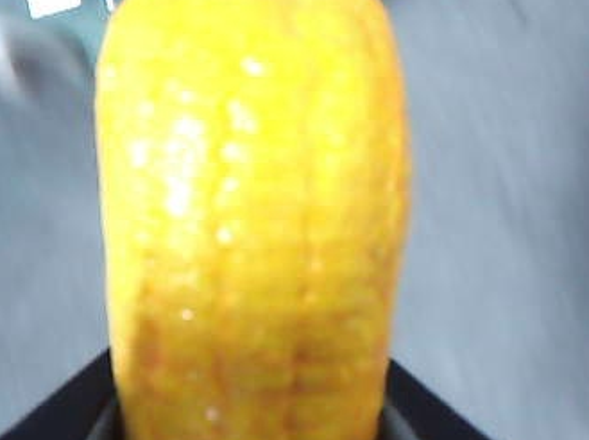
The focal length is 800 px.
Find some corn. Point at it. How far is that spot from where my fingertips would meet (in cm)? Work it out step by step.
Where the fingertips would meet: at (260, 396), depth ≈ 12.3 cm
Corn: at (253, 296), depth ≈ 9.0 cm
Forward = object depth − fingertip depth = 9.0 − 12.3 = -3.3 cm
Right of the fingertips ≈ -0.1 cm
Down from the fingertips ≈ -1.9 cm
Total distance = √(forward² + right² + down²) = √((-3.3)² + (-0.1)² + (-1.9)²) = 3.8 cm
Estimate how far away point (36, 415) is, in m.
0.099
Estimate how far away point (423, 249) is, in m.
0.303
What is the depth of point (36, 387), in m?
0.346
